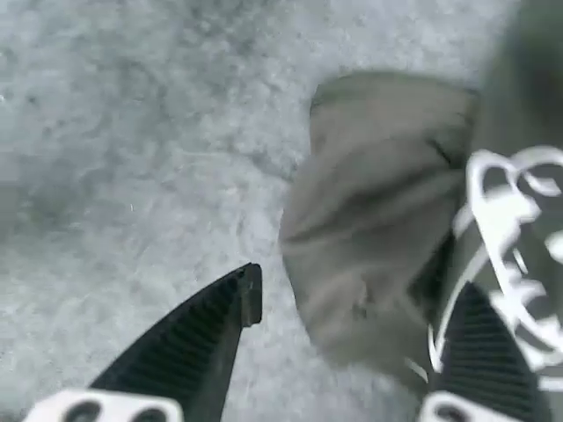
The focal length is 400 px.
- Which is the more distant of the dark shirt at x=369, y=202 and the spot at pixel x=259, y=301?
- the dark shirt at x=369, y=202
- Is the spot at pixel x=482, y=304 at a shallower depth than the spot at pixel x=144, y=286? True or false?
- true
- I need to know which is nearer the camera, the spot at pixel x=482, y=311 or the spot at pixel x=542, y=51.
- the spot at pixel x=482, y=311
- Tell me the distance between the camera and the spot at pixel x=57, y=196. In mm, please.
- 200 mm
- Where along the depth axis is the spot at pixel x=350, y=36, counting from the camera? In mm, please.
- 187 mm
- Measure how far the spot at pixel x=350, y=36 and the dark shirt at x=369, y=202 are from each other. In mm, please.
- 82 mm
